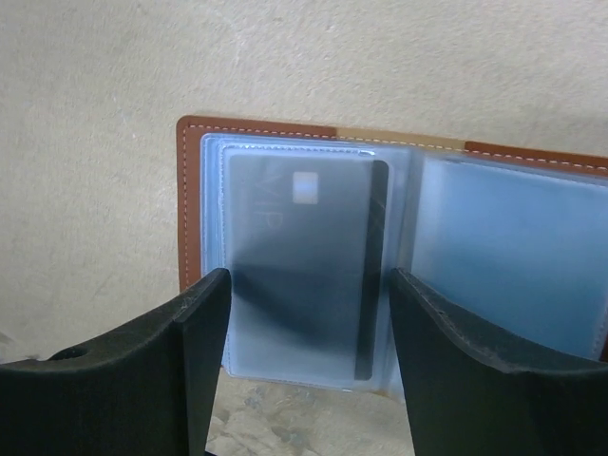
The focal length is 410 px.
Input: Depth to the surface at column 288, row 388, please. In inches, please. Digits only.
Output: 7.0
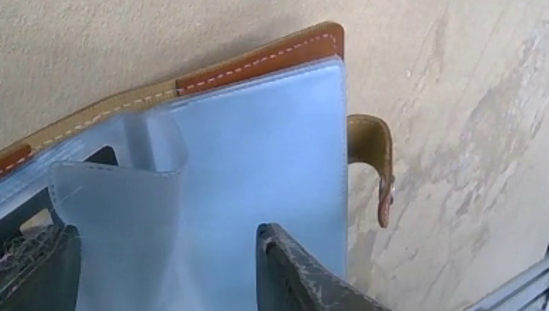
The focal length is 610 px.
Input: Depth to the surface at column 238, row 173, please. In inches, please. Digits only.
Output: 7.1
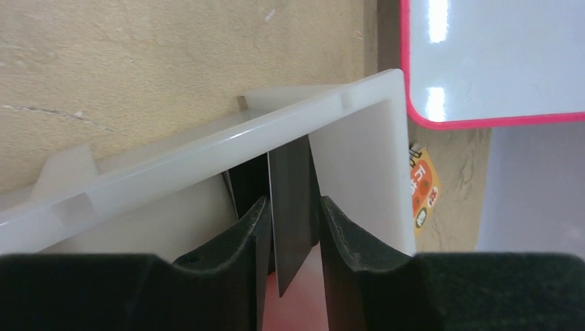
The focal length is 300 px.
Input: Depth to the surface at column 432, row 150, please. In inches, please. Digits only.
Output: 11.9
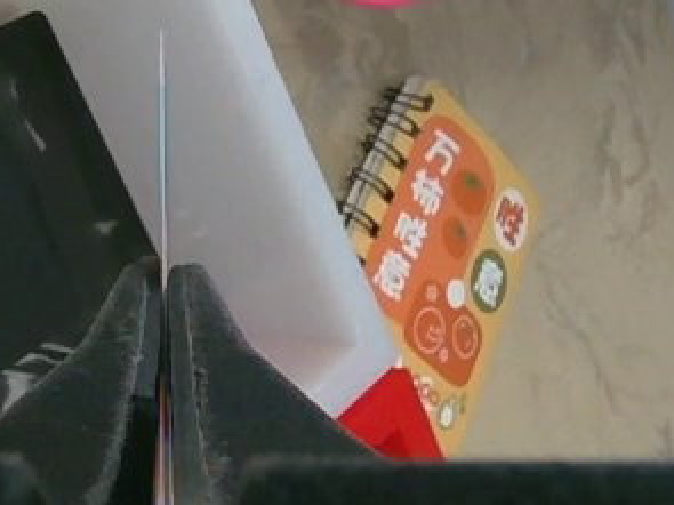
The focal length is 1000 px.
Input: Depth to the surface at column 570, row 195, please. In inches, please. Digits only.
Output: 16.1
